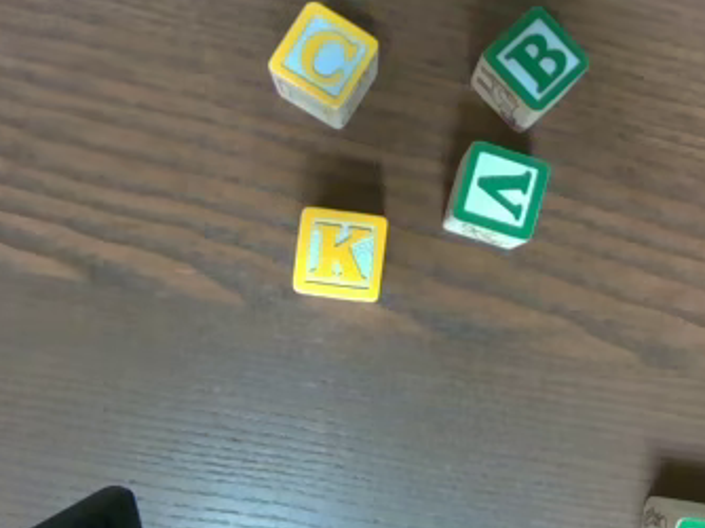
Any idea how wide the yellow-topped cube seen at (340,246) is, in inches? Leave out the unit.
1.2
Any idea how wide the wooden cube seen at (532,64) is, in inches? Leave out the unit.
1.5
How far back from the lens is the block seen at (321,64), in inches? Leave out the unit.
9.6
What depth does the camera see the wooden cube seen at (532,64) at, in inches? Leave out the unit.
9.9
